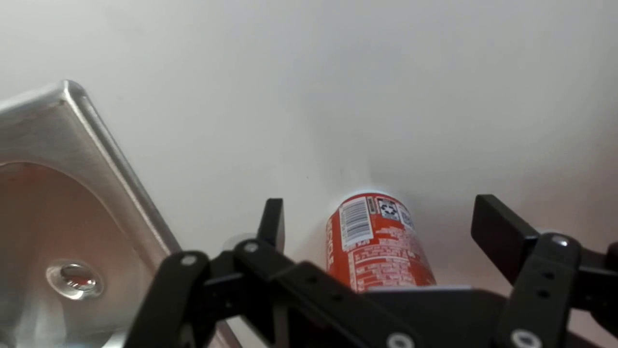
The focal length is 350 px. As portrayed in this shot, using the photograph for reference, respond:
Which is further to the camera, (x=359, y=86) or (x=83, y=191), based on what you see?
(x=83, y=191)

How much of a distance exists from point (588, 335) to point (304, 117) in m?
0.293

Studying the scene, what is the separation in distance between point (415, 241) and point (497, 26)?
11.9 cm

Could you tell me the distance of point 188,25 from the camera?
7.23 inches

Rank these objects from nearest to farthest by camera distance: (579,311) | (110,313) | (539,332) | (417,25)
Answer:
(539,332), (417,25), (579,311), (110,313)

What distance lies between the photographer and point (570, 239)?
0.383 ft

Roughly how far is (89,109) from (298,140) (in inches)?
4.86

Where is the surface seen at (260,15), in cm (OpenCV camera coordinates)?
(-2.6, -8.1, 18.0)

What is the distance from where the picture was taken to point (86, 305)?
449 mm

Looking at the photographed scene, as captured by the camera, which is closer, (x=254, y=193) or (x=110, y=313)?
(x=254, y=193)

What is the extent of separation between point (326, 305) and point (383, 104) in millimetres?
141

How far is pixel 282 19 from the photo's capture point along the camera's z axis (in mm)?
181

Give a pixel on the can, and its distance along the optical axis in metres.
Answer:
(374, 242), 0.182 metres

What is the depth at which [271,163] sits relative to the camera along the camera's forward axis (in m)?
0.221

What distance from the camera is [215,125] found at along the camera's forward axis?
21.0 centimetres

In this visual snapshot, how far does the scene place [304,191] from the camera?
0.754 feet

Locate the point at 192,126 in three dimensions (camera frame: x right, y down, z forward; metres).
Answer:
(-0.070, -0.029, 0.211)

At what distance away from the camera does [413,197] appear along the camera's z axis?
0.752 feet
